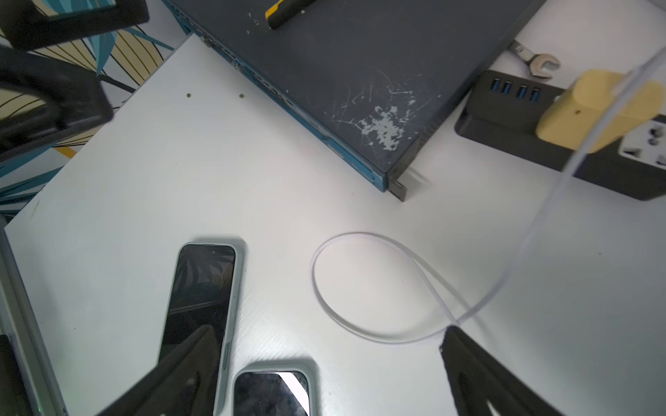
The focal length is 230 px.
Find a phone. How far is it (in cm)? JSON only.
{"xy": [274, 387], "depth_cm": 20.2}
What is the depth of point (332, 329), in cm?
21.2
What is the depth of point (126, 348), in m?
0.248
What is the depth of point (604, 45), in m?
0.226
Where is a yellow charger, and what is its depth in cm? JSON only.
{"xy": [567, 120], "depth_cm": 16.6}
